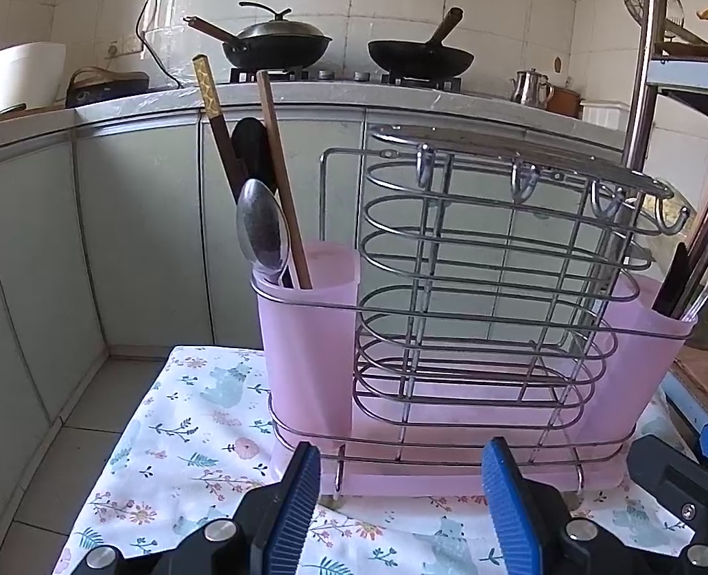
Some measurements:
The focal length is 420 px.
Q1. Find the metal spoon and give the pixel. Answer in JSON.
A1. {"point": [261, 231]}

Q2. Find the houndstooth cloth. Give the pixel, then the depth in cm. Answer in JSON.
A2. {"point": null, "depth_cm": null}

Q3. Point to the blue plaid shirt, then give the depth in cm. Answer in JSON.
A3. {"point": null, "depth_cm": null}

Q4. depth from camera for the point at (191, 236)
[cm] A rough figure will do. Answer in JSON.
A4. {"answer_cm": 102}

